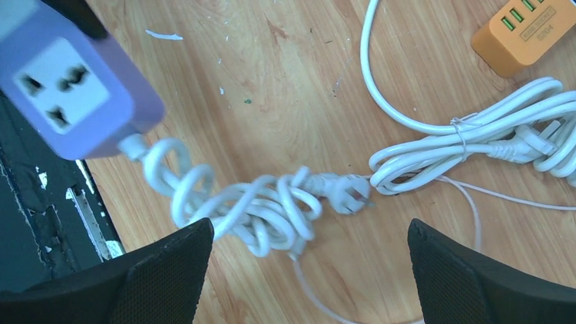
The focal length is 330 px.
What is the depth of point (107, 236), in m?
0.293
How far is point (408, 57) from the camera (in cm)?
28.8
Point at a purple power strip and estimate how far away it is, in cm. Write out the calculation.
Position in the image: (109, 103)
Edges: (21, 111), (109, 36)
Apparent size = √((109 - 21)² + (111 - 36)²) = 116 px
Real size ≈ 5.5 cm
Distance = focal length × real size / apparent size = 330 × 5.5 / 116 = 15.6 cm
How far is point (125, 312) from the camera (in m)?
0.084
